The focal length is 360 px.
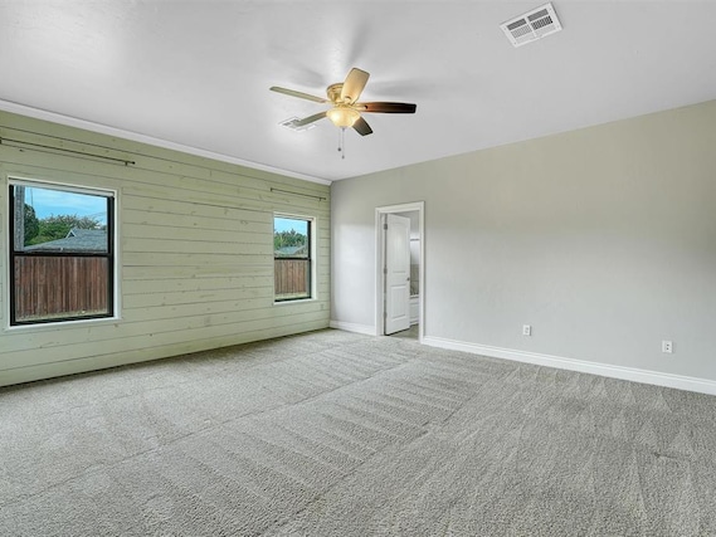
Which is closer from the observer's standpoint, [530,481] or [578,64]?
[530,481]

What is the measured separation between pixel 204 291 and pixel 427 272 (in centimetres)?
309

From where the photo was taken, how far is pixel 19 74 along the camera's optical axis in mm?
3004

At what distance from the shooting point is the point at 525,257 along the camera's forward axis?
4.32 metres

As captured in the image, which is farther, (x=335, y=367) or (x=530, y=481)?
(x=335, y=367)

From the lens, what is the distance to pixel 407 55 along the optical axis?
257cm

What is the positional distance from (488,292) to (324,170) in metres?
3.17

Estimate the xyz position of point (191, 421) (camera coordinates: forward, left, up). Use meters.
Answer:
(2.86, 1.27, -1.19)

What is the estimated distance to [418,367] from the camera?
4227 mm

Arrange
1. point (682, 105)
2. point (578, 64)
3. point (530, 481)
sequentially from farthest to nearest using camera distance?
point (682, 105)
point (578, 64)
point (530, 481)

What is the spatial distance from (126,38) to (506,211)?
13.2ft

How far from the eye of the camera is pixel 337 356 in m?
4.72

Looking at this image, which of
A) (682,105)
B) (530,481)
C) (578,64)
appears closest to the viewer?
(530,481)

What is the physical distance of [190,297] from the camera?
4.84 m

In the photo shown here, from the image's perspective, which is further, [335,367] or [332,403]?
[335,367]

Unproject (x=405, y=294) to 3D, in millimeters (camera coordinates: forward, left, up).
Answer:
(6499, -881, -479)

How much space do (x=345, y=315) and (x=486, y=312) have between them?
8.52 ft

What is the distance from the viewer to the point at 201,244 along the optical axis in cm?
494

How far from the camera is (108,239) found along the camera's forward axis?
4255 millimetres

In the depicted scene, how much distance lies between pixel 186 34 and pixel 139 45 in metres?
0.40

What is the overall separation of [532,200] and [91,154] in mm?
4992

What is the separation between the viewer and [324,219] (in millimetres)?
6538

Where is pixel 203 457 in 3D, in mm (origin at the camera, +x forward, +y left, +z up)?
(2350, 975, -1199)
